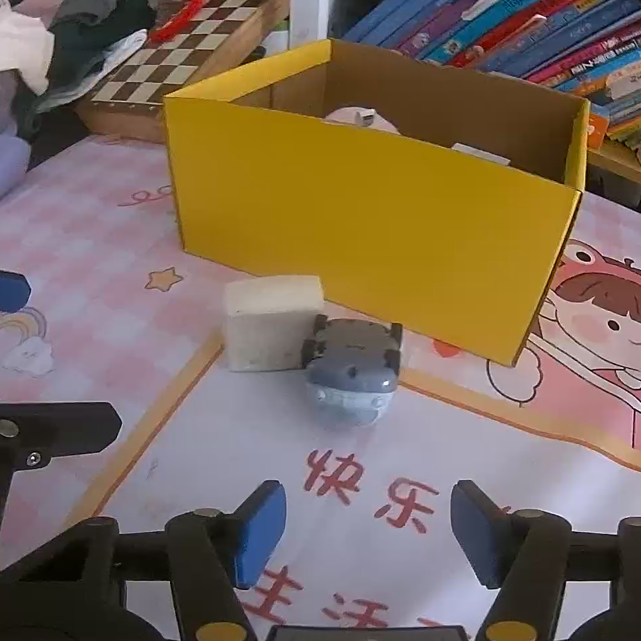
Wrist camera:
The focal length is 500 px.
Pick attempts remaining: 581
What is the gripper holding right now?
Nothing, it is empty.

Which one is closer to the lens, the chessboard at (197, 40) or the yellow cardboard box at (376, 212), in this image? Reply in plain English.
The yellow cardboard box, by the look of it.

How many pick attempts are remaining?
There are 581 pick attempts remaining.

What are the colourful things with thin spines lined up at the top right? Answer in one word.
Books

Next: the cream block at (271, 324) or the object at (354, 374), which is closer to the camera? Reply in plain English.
The closer one is the object at (354, 374).

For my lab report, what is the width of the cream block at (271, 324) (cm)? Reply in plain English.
Roughly 5 centimeters.

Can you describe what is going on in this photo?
A robot gripper is open over a table covered with a pink and white cartoon-print cloth. A cream block and a small grey-blue object with dark wheel-like parts sit in front of an open yellow container. Books, a checkered board and some fabric are in the background.

